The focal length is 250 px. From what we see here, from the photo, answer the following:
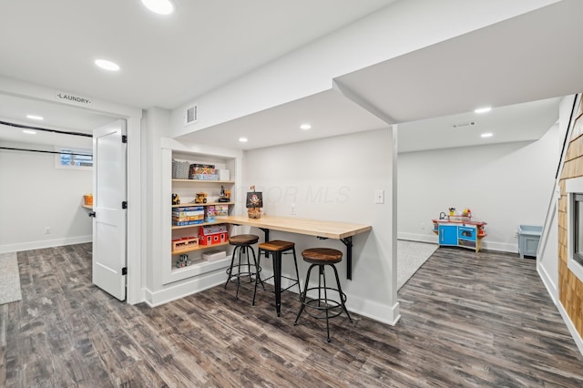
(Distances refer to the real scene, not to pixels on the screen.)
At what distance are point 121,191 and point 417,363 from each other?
3362mm

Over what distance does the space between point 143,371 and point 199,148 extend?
7.88ft

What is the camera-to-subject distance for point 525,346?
2.09m

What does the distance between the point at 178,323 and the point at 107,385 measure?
79cm

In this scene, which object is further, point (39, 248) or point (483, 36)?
point (39, 248)

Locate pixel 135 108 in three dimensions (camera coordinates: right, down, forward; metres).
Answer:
(-1.80, -0.98, 2.90)

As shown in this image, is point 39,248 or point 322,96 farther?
point 39,248

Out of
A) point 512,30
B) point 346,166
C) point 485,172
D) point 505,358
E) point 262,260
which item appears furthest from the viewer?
point 485,172

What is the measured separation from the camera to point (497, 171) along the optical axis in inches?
210

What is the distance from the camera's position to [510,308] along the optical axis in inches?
110

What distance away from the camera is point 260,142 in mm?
3223

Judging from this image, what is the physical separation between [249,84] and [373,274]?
2.15 meters

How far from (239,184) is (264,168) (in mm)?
480

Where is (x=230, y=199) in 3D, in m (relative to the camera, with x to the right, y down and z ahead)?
(-0.93, 0.08, 3.84)

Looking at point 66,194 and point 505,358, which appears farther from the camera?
point 66,194

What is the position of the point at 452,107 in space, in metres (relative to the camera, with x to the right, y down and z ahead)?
(1.29, -0.69, 2.02)

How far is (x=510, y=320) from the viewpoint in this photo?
2533mm

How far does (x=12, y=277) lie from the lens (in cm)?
374

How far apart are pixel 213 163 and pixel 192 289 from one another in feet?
5.89

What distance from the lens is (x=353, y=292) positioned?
2695mm

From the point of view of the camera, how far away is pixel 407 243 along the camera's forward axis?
239 inches

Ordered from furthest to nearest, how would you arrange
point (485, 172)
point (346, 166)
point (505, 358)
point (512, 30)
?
point (485, 172)
point (346, 166)
point (505, 358)
point (512, 30)

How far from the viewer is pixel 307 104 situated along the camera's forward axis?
1.78 meters
